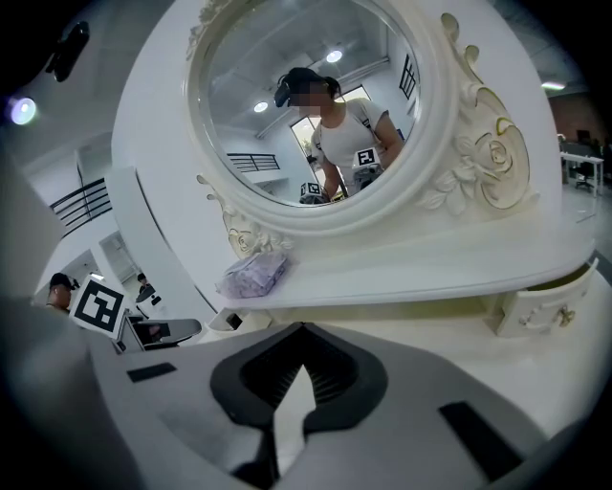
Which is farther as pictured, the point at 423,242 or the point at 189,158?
the point at 189,158

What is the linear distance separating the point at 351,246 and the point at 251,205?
21.6cm

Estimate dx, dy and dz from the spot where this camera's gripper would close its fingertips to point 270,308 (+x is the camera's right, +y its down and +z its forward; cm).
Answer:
(-5.7, 5.0, 13.9)

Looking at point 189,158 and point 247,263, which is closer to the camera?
point 247,263

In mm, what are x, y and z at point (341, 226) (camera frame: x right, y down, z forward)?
(60, -42, 234)

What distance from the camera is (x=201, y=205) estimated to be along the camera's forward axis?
392 millimetres

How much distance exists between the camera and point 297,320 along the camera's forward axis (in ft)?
0.989

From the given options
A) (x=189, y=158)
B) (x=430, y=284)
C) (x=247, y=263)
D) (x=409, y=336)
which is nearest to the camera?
(x=430, y=284)

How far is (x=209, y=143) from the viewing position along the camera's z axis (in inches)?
10.72

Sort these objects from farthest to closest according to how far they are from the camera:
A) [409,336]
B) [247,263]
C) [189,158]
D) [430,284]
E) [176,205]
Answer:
1. [176,205]
2. [189,158]
3. [247,263]
4. [409,336]
5. [430,284]

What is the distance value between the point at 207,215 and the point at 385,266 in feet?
1.616

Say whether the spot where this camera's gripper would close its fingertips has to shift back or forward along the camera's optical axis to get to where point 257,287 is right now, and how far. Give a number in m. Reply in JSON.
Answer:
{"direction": "forward", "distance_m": 0.147}

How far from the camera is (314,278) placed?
0.253m

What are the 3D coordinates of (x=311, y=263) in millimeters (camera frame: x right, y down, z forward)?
(12, 27, 310)

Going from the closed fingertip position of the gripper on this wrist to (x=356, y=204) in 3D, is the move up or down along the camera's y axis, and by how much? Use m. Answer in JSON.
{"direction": "up", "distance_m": 0.124}

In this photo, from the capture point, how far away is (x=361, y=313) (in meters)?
0.243

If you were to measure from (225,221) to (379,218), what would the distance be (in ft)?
1.217

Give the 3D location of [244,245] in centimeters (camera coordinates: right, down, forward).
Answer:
(-15.5, -1.5, 34.8)

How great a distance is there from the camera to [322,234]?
25.5 cm

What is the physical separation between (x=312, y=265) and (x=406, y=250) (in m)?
0.180

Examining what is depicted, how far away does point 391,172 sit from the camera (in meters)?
0.166

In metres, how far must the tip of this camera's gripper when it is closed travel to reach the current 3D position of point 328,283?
0.119

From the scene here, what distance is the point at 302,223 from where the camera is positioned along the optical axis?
258 millimetres

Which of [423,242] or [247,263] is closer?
[423,242]

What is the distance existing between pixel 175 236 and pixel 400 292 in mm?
1001

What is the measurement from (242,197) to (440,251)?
36.7 cm

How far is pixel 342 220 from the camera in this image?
22.7cm
